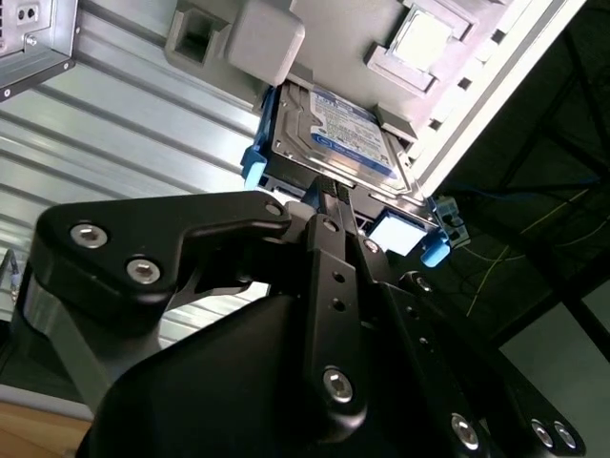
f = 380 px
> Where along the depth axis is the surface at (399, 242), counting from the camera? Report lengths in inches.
8.2 inches.
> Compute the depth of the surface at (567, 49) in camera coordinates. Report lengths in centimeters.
104.5 centimeters.
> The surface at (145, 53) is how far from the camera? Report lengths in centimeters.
29.7 centimeters.
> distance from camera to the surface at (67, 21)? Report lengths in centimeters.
27.5 centimeters.
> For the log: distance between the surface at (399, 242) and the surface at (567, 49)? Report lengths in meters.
1.196 meters.
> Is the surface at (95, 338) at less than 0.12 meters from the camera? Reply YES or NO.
YES.
